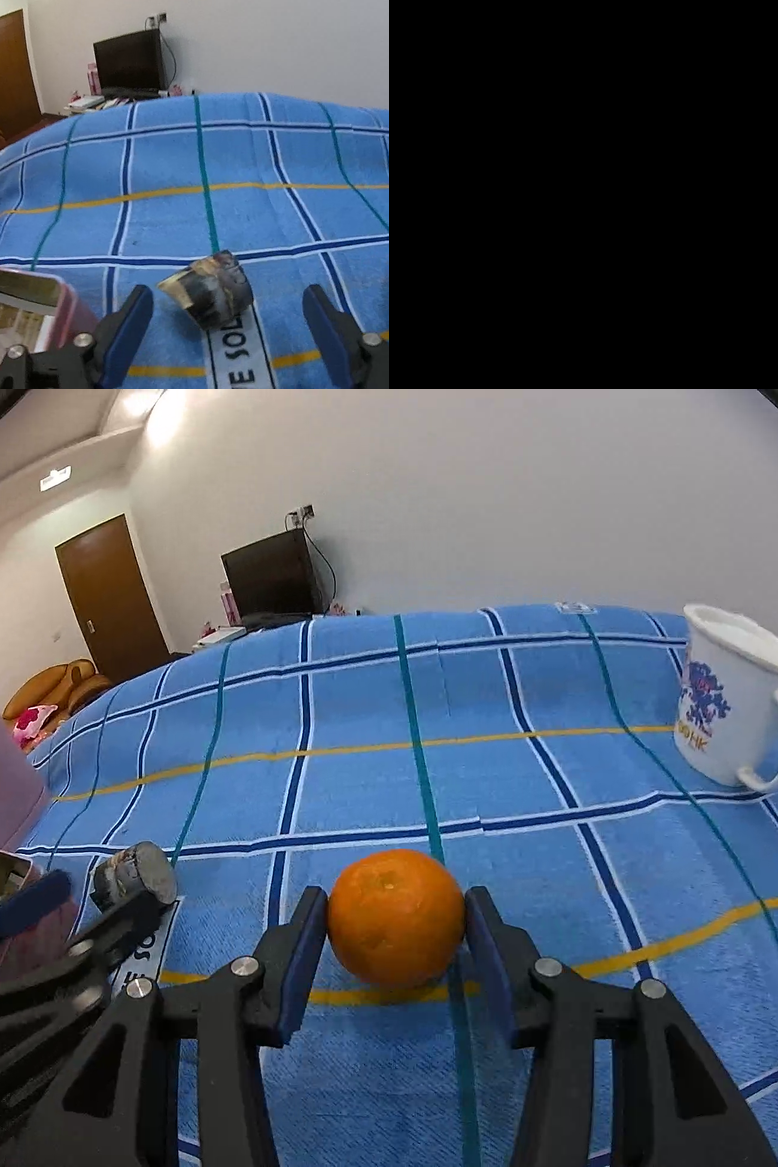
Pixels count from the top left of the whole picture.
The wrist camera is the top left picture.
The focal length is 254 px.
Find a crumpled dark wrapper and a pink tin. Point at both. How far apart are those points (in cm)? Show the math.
Crumpled dark wrapper: at (211, 296), depth ≈ 12.4 cm
Pink tin: at (62, 296), depth ≈ 10.4 cm
Gap across the image ≈ 7.5 cm
Depth gap = 12.4 - 10.4 = 2.0 cm
Total distance = √(gap across the image² + depth gap²) = √(7.5² + 2.0²) = 7.8 cm
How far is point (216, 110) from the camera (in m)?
0.267
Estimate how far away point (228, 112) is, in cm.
26.7
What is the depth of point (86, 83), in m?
2.039
